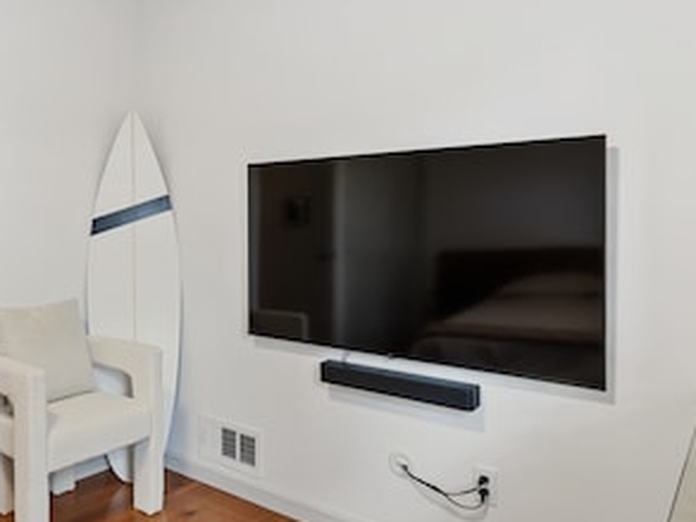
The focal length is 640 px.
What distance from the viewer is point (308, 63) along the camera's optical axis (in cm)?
254

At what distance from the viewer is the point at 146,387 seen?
2.54m

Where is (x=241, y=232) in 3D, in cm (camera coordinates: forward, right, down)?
(272, -48, -13)

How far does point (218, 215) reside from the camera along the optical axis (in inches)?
110

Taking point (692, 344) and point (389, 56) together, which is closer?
point (692, 344)

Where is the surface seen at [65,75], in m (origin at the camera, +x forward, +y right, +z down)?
(2.67, -1.29, -0.85)

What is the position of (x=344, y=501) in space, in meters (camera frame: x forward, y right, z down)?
(2.53, -0.05, 0.91)

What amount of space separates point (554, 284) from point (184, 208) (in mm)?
1611

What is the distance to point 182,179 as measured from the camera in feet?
9.49

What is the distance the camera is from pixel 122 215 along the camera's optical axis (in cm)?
283

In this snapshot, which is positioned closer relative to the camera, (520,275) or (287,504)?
(520,275)

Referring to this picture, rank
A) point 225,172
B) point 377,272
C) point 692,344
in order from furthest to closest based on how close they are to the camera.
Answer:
point 225,172
point 377,272
point 692,344

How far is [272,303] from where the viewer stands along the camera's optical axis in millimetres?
2611

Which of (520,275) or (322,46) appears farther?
(322,46)

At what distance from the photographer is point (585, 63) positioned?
6.71 feet

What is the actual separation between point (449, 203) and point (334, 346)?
692mm

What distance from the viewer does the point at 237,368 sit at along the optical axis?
2778mm

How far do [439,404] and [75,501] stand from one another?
159cm

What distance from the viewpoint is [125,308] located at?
9.22 feet

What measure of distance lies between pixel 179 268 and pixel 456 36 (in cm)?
152

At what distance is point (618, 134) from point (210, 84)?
163 cm

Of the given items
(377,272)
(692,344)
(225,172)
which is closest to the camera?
(692,344)

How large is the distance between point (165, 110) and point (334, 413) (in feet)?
5.23
